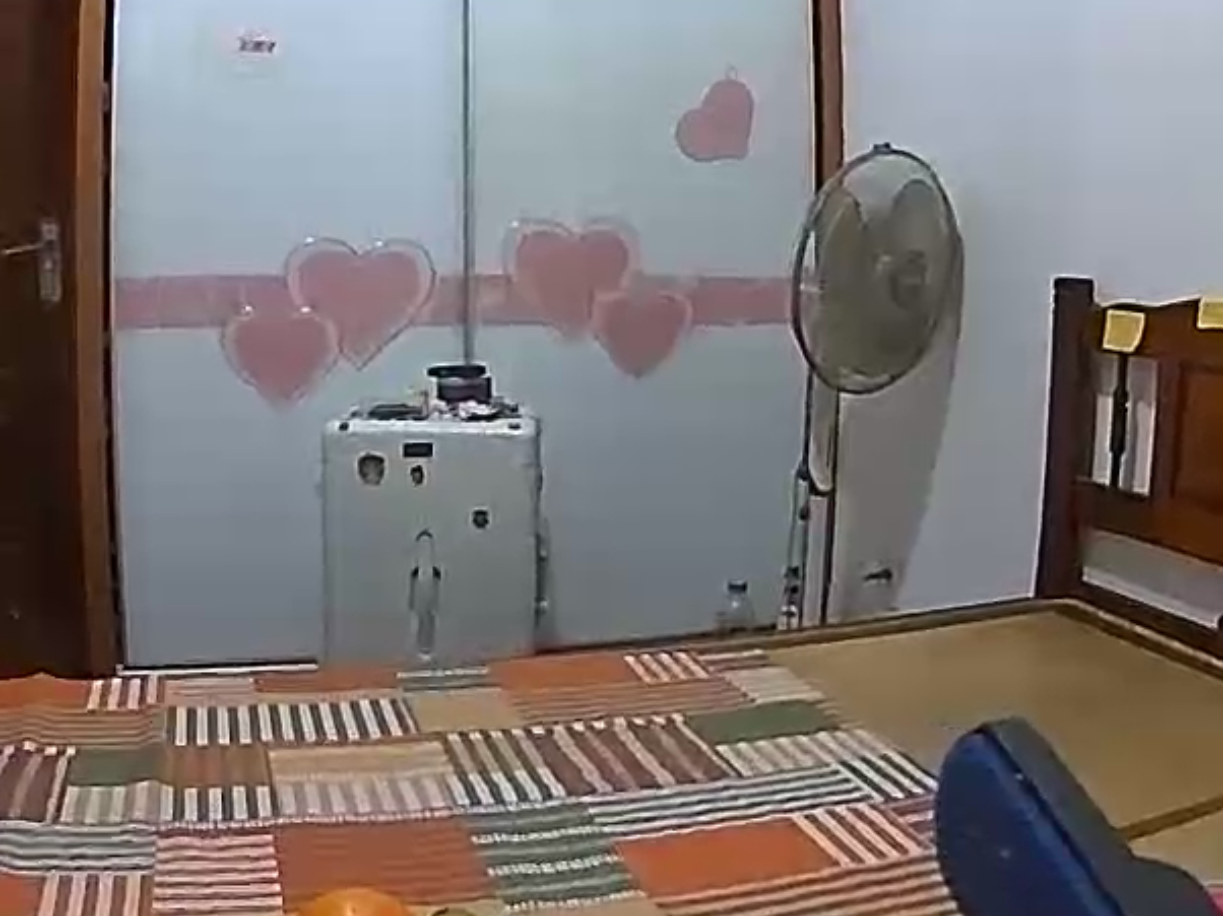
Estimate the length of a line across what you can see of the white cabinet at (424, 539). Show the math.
True size ~ 36.7 cm
Edges: (323, 539), (540, 541)
Apparent size = sqrt((540 - 323)**2 + (541 - 539)**2) = 217 px
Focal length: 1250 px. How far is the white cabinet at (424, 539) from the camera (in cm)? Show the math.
Depth = focal length * true size / apparent size = 1250 * 36.7 / 217 = 211.4 cm
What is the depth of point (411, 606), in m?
2.106
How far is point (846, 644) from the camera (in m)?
1.714
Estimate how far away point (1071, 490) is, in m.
1.842
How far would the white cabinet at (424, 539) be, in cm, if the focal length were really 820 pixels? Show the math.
Depth = focal length * true size / apparent size = 820 * 36.7 / 217 = 138.7 cm
